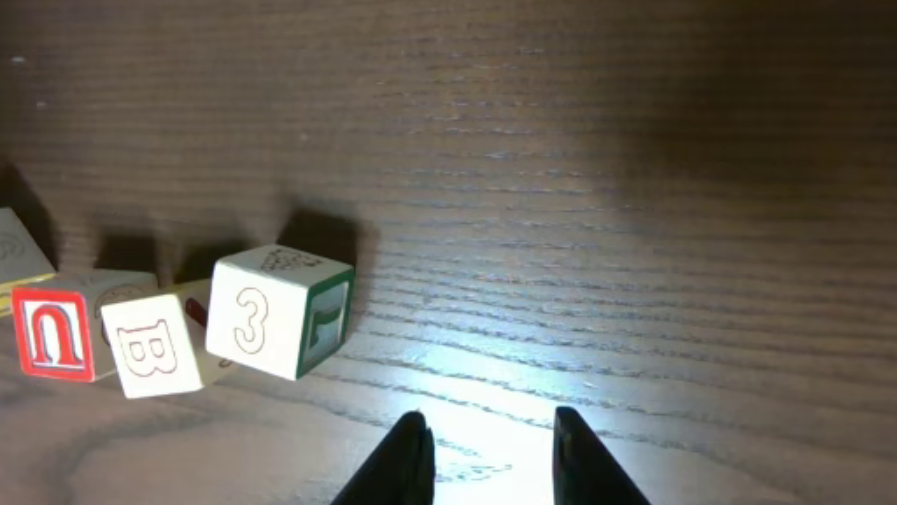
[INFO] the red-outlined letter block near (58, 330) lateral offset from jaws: Left: 135 mm
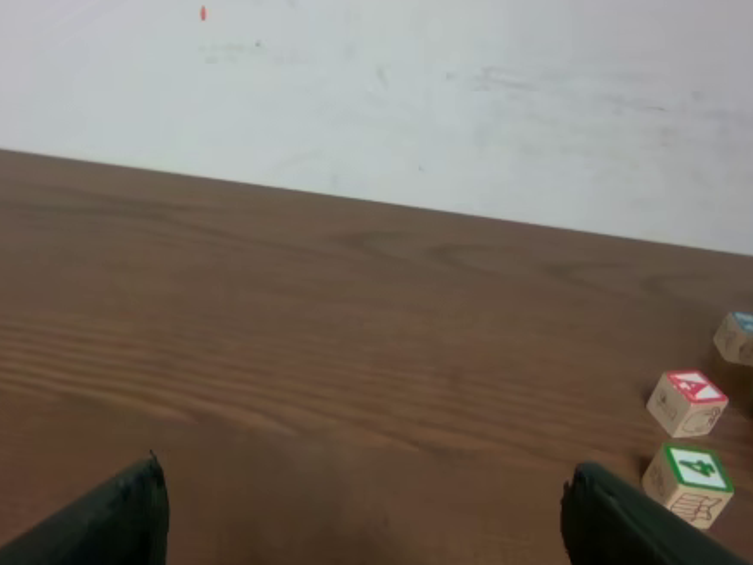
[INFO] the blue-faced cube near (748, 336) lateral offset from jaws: Right: 288 mm
